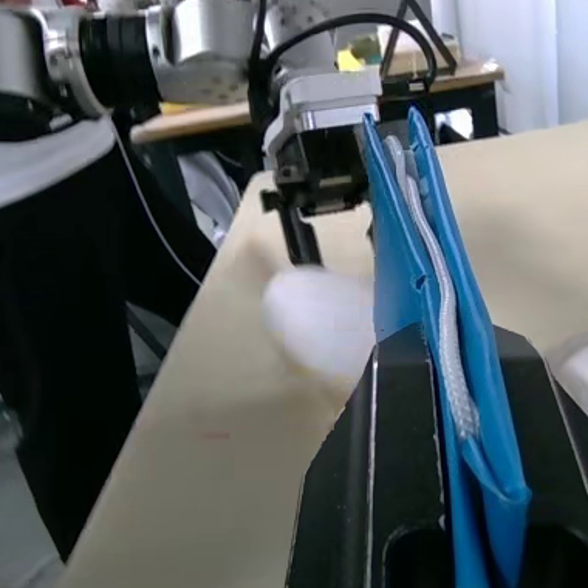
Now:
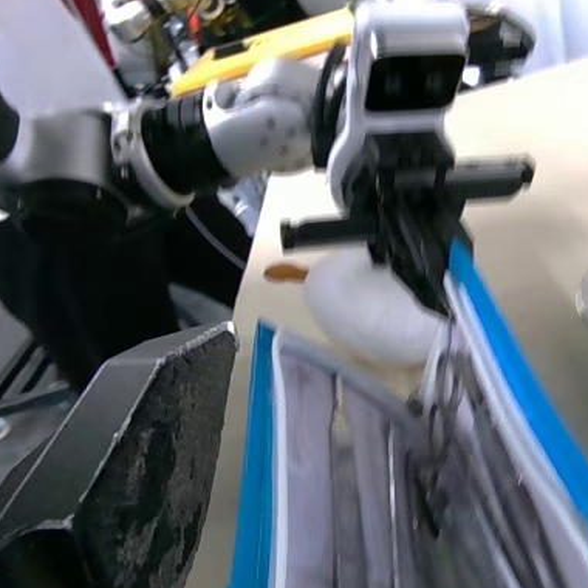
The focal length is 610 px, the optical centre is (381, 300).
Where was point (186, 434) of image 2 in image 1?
on the gripper
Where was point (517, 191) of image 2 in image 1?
moved
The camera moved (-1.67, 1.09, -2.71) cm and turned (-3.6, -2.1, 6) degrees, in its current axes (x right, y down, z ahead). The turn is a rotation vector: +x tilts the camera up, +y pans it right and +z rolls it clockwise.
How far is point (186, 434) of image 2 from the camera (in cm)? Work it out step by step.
Match in image 1: it moves with the camera, so can't triangulate
Depth by eye ≈ 7.7 cm
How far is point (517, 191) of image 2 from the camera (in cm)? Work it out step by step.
Match in image 1: it moved, so can't triangulate
Depth by eye ≈ 28.6 cm
